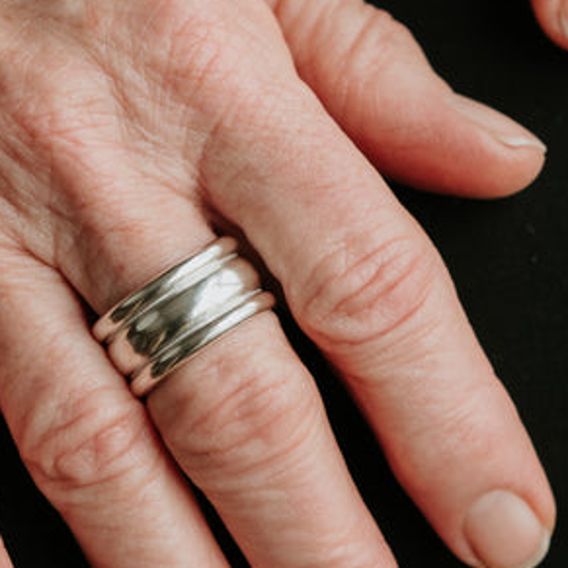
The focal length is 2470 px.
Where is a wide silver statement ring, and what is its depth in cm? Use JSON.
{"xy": [180, 313], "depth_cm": 32.7}
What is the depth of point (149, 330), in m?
0.327
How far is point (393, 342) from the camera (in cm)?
32.5
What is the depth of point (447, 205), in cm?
34.0
